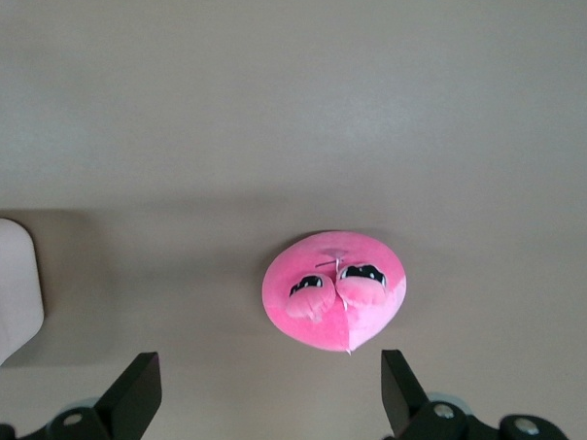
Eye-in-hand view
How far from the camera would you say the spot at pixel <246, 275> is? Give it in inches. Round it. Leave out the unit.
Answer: 23
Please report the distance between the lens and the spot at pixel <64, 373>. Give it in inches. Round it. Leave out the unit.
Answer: 24
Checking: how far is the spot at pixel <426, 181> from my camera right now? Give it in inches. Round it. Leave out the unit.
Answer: 21
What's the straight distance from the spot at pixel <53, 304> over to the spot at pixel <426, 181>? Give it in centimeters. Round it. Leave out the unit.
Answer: 61
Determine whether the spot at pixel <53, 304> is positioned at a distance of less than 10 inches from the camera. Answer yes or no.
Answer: no
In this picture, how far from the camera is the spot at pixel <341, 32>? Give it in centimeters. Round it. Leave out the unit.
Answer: 51
